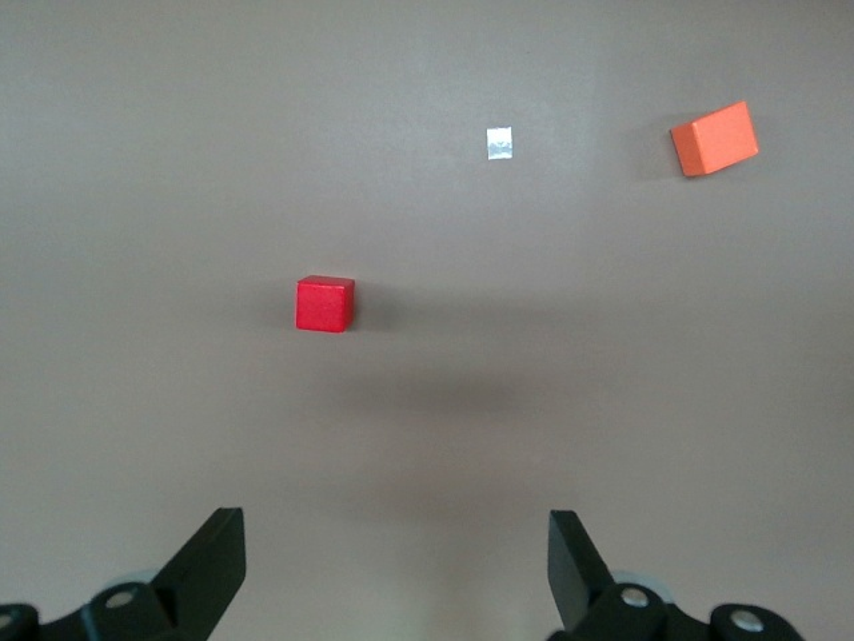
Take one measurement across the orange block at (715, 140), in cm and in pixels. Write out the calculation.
True size ~ 4.8 cm
Opposite edges: (706, 115), (725, 165)
Size in the image = sqrt((725 - 706)**2 + (165 - 115)**2) = 53 px
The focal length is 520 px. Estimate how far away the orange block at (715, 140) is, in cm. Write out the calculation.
Depth = focal length * true size / size in the image = 520 * 4.8 / 53 = 47.1 cm
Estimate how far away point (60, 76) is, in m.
0.512
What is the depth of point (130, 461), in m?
0.613
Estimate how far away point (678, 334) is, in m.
0.552
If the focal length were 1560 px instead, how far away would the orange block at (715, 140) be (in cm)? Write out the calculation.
Depth = focal length * true size / size in the image = 1560 * 4.8 / 53 = 141.3 cm
